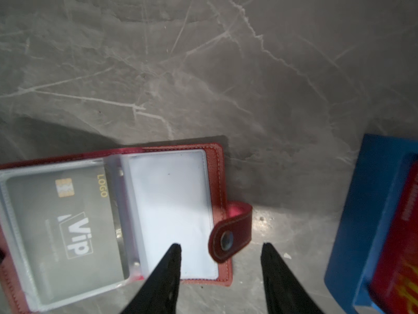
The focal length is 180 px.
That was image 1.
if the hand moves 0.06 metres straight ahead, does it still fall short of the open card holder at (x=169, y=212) no
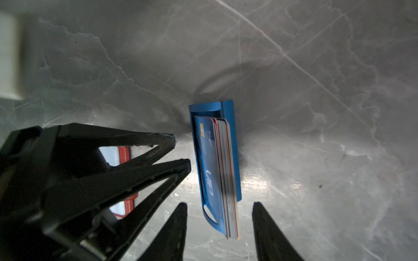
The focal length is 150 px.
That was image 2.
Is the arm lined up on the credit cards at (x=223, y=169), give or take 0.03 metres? yes
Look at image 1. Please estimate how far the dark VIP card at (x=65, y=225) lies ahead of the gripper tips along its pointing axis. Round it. 0.02 metres
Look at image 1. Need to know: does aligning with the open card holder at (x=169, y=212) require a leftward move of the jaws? yes
